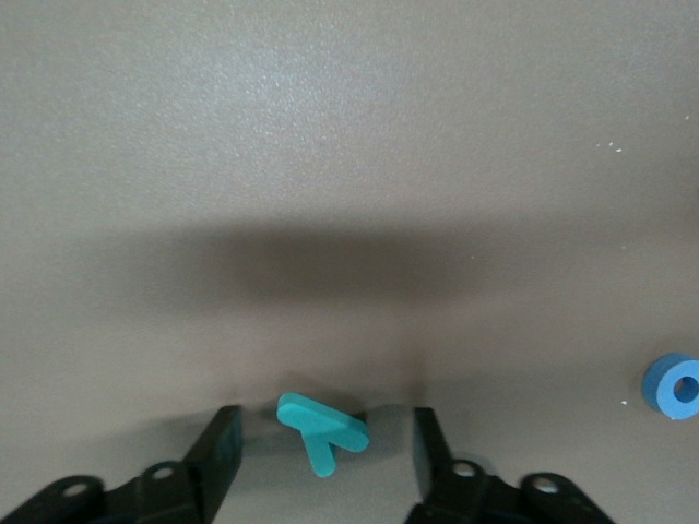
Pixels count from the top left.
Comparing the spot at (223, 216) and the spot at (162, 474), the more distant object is the spot at (223, 216).
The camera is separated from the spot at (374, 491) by 16.3 centimetres.
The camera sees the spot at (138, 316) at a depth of 14.0 centimetres.
